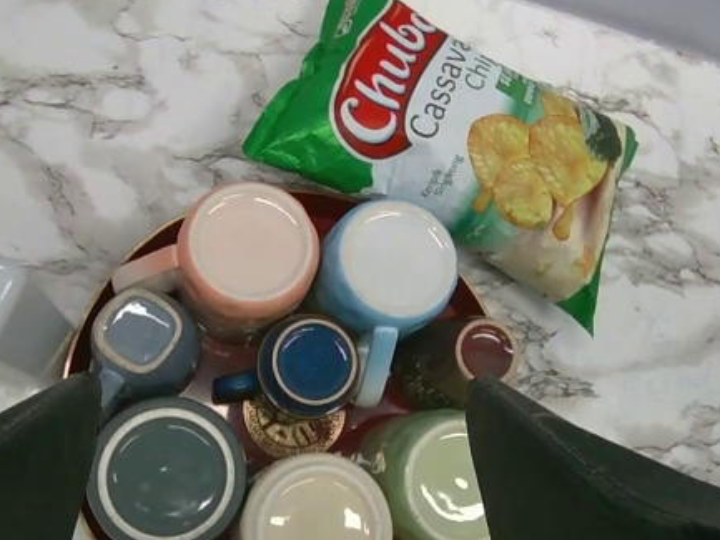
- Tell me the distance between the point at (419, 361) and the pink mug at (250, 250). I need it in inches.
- 5.3 inches
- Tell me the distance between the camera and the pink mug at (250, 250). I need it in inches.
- 14.7 inches
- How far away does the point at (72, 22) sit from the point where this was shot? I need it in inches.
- 19.0 inches
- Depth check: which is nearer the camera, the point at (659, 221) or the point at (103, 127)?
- The point at (103, 127)
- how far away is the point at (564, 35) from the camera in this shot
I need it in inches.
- 23.4 inches
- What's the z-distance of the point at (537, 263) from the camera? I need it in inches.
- 18.0 inches
